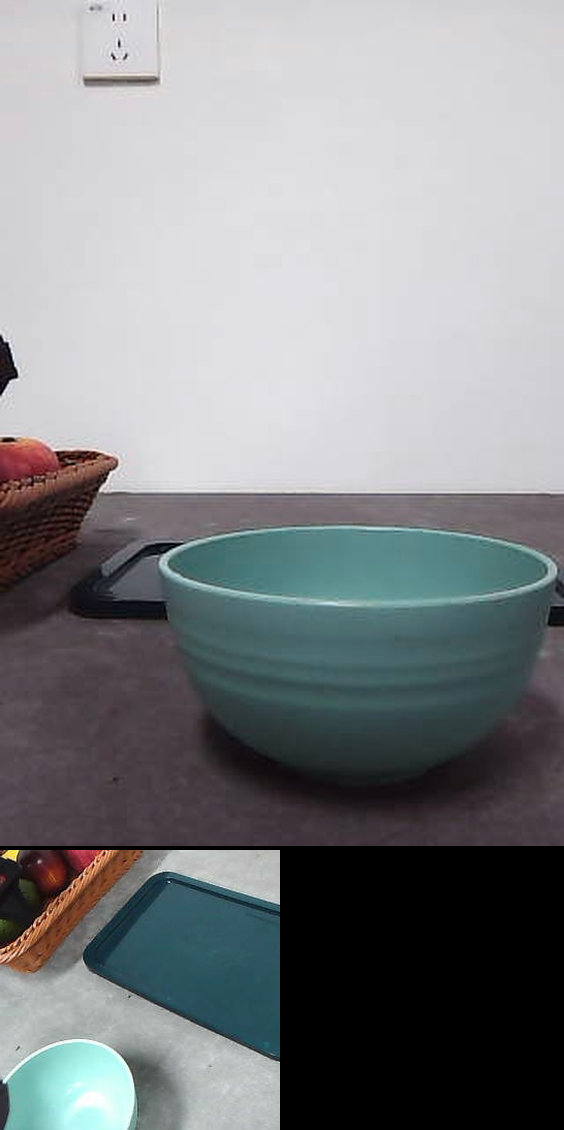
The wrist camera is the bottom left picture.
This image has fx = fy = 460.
Estimate how far from the lens the spot at (211, 1078) is. Report lengths in centimetres. Format: JSON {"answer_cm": 40.2}
What is the depth value of the spot at (145, 1081)? Report lengths in centimetres. Format: JSON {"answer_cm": 41.9}
Estimate the real-world distance between the spot at (265, 1067) and the spot at (256, 1113). Report lengths in centimetres. Format: JSON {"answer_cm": 4.1}
Depth estimate for the dark green tray @ (228, 958), please. Report lengths in centimetres. Format: JSON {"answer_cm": 46.9}
How far apart are the dark green tray @ (228, 958) and the spot at (145, 1081) in real space, point to point? Report lengths in centimetres. Format: JSON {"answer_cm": 15.2}
Distance of the spot at (26, 909) relative to the spot at (95, 994)? Report lengths in centimetres. Format: JSON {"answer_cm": 12.2}
I need to know which of the spot at (265, 1067) and the spot at (95, 994) is farther from the camera. Format: JSON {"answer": "spot at (95, 994)"}
